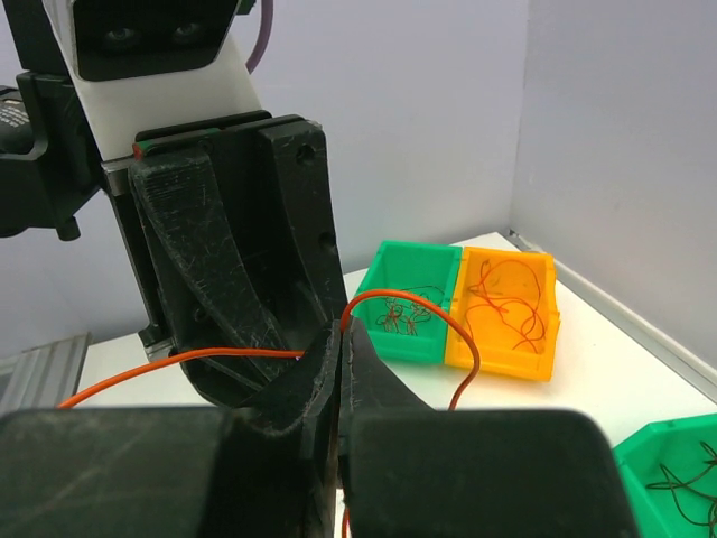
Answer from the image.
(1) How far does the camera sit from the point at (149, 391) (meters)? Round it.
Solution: 0.57
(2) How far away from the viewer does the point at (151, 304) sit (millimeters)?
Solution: 173
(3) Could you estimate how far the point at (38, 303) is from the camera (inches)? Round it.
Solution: 25
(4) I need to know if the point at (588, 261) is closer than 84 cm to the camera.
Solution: Yes
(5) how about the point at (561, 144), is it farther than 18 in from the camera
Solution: Yes
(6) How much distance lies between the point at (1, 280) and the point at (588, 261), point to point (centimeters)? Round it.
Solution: 84
